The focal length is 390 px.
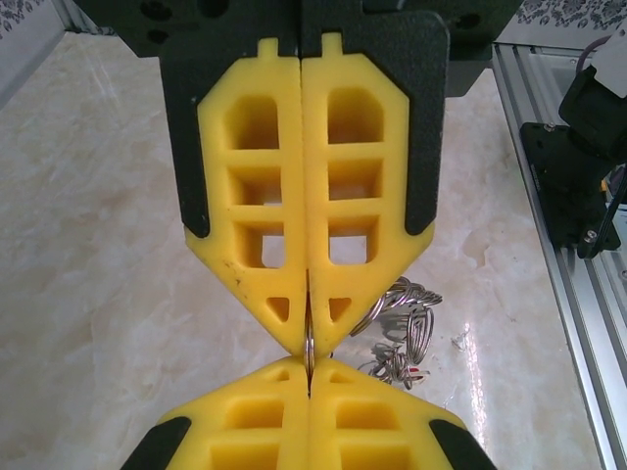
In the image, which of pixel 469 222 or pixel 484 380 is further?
pixel 469 222

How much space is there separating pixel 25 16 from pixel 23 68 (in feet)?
0.283

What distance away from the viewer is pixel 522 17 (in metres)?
0.608

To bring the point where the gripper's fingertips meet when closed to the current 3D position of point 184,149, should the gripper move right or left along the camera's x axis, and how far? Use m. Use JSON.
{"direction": "left", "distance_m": 0.025}

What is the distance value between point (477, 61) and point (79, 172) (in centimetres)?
48.5

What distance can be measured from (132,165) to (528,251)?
1.540 ft

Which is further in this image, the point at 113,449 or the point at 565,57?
the point at 565,57

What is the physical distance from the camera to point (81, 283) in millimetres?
382

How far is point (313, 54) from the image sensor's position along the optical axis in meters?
0.069

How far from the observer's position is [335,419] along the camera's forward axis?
6.6 centimetres

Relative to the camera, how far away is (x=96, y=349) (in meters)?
0.346

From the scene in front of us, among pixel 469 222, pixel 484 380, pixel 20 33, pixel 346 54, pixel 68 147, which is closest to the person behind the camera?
pixel 346 54

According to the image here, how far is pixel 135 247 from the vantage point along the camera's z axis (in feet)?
1.338

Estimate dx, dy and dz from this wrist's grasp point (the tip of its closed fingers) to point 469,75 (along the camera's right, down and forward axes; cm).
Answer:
(4.8, -8.3, 2.1)

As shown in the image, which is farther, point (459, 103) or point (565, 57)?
point (565, 57)

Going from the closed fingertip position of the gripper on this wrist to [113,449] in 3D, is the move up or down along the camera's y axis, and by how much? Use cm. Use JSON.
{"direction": "down", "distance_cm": 13.3}

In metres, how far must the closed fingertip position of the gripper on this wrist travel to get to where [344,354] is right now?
0.264

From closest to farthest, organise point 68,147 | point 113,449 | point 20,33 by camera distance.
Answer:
1. point 113,449
2. point 68,147
3. point 20,33

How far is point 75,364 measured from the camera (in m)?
0.338

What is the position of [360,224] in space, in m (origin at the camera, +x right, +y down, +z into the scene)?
(0.011, -0.003, 0.081)

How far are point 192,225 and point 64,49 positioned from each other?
0.718 meters

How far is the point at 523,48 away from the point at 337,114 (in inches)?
28.61

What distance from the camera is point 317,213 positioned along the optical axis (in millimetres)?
76

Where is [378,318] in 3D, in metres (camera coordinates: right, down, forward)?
(0.069, 0.078, 0.374)

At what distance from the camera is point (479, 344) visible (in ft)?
1.163

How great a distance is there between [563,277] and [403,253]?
405mm

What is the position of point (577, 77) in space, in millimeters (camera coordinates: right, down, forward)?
(266, -158, 375)
